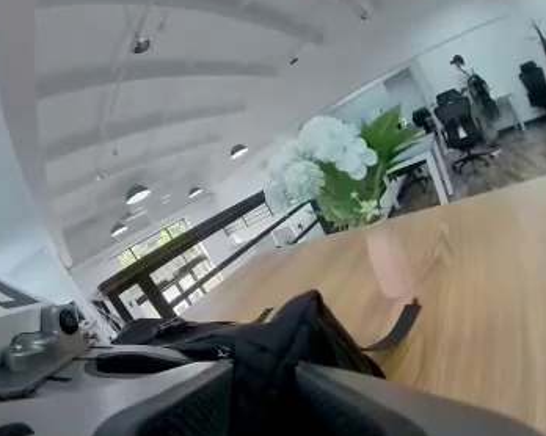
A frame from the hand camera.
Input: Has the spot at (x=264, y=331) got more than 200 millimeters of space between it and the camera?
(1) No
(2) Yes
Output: 1
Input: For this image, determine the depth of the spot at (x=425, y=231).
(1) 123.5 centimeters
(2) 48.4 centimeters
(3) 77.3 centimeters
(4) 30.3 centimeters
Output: 2
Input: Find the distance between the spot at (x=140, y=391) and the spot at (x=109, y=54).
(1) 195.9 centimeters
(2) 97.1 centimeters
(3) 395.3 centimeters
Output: 3
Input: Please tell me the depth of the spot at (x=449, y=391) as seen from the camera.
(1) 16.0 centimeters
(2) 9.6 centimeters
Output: 1
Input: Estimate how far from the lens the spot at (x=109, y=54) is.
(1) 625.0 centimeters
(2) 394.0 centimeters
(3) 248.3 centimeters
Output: 3
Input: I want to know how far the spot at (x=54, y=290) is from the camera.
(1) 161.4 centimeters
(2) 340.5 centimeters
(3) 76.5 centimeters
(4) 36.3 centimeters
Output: 2
